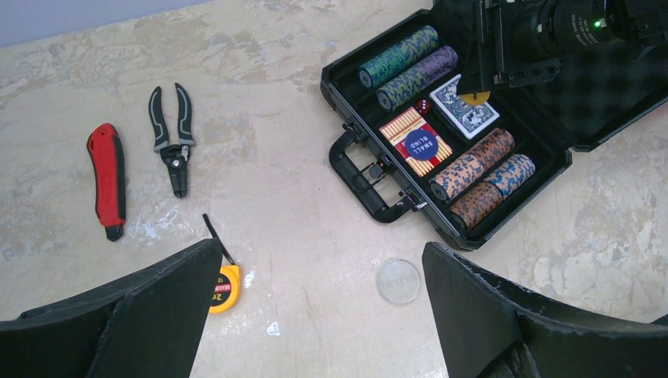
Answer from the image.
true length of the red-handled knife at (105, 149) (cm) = 16.0
